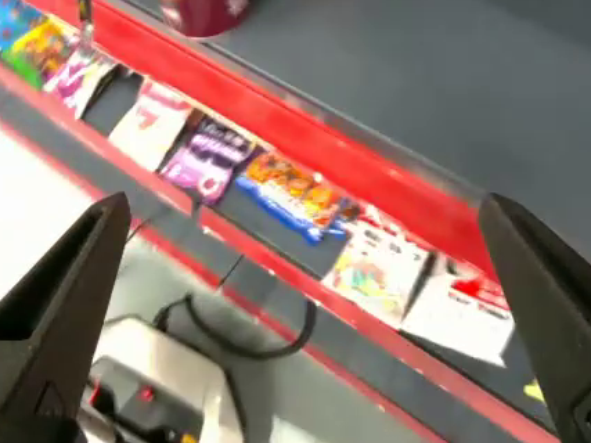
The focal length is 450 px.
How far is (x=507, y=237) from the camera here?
11.3 cm

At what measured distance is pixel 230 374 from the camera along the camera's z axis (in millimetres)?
1062

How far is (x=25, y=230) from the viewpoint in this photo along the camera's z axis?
1190mm

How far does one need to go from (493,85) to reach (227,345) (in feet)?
3.07

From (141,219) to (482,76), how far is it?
1017mm

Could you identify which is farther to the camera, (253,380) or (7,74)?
(253,380)

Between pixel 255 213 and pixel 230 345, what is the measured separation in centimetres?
51.2

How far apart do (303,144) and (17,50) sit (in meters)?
0.80

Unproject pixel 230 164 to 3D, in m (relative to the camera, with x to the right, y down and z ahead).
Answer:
(-0.104, -0.092, 0.720)

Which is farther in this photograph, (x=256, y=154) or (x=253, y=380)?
(x=253, y=380)

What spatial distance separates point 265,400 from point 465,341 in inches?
22.41

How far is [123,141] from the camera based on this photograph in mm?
752

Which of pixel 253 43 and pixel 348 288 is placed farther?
pixel 348 288

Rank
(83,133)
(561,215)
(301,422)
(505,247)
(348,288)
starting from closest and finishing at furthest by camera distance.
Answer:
(505,247), (561,215), (348,288), (83,133), (301,422)

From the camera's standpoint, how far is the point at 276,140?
0.31 metres

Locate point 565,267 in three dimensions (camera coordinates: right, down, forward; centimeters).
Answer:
(5.6, 1.0, 9.6)

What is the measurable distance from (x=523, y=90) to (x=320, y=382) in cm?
86.6

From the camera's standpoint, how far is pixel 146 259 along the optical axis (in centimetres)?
118.4

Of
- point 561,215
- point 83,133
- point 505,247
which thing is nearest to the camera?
point 505,247

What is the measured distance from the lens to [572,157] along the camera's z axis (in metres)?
0.27

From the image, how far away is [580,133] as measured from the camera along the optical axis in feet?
0.92

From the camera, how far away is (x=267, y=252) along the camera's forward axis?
69.0 cm

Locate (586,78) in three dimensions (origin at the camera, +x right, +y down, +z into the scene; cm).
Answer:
(18.3, -9.1, 29.6)
